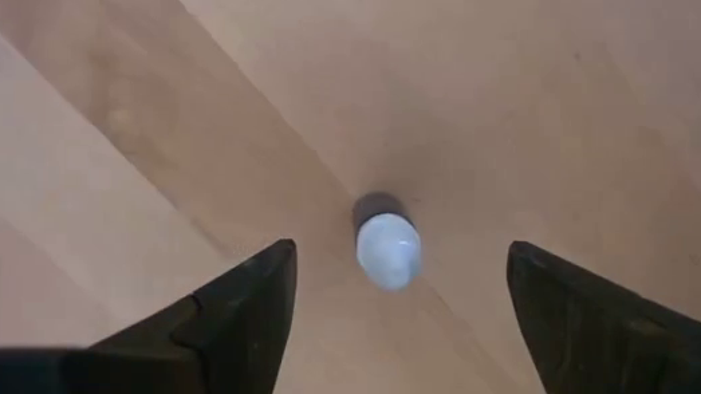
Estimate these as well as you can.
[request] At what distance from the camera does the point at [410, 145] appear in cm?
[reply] About 14.8 centimetres from the camera.
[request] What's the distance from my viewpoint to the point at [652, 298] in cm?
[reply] The point at [652, 298] sits about 16.3 centimetres away.
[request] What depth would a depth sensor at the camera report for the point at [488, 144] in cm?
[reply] 14.7 centimetres, roughly.
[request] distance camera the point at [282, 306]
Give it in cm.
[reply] Estimated at 8.8 centimetres.
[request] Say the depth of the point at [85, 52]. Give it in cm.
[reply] 14.0 centimetres.
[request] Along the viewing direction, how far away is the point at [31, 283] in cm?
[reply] I'd say 16.2 centimetres.
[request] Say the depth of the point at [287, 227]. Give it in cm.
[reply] It's roughly 15.6 centimetres from the lens.
